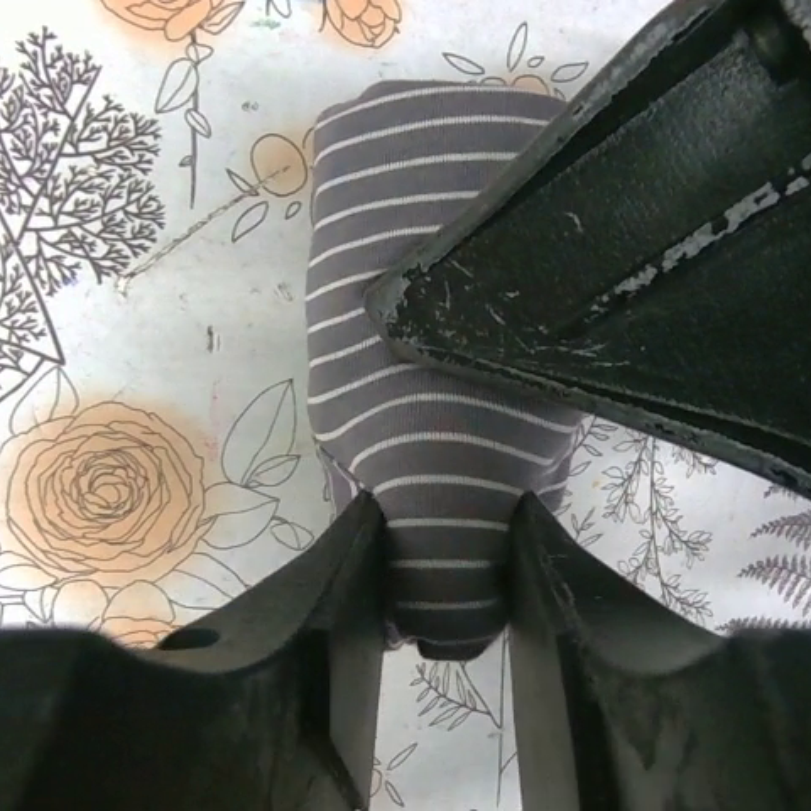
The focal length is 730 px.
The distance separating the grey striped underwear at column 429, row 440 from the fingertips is 2.9 centimeters.
